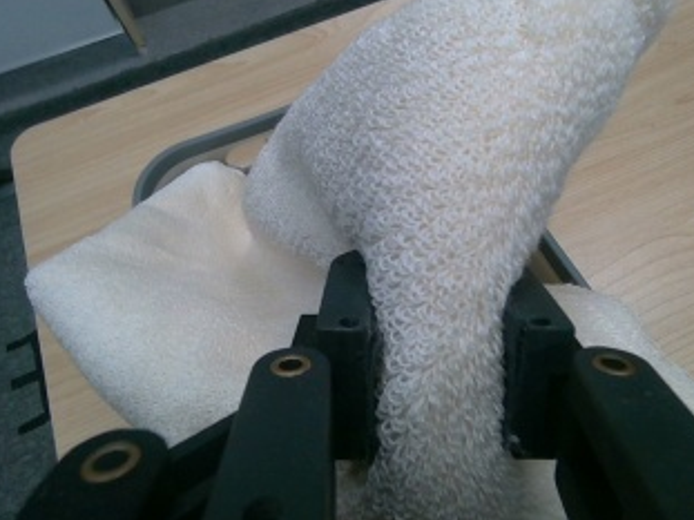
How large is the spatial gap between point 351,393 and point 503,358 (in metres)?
0.028

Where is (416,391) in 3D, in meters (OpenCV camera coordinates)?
(0.012, 0.022, 0.082)

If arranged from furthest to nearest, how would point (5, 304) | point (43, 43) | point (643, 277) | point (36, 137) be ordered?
point (43, 43)
point (5, 304)
point (36, 137)
point (643, 277)

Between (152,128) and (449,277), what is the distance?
406 mm

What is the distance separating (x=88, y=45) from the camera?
1.332m

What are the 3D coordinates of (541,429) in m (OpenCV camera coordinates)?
(0.033, 0.029, 0.080)

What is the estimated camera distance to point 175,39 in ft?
4.533

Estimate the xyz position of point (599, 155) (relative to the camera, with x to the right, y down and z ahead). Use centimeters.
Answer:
(19.8, -8.2, 36.8)

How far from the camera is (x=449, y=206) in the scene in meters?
0.088

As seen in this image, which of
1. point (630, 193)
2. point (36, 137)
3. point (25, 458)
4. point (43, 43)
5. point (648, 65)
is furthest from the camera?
point (43, 43)

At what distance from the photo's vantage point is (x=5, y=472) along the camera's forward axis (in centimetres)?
91.2

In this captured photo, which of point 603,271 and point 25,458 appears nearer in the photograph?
point 603,271

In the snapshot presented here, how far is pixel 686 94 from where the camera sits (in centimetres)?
38.7

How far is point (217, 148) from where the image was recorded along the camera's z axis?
1.003 ft

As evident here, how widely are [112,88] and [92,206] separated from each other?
43.40 inches

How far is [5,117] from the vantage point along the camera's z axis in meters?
1.310

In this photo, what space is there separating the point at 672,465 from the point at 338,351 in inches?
1.83

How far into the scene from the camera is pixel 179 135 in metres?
0.422

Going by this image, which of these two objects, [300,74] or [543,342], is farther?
[300,74]

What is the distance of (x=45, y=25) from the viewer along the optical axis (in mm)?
1238

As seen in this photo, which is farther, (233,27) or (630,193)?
(233,27)

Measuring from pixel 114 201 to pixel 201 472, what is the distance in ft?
1.231

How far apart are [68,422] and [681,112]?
0.508 m
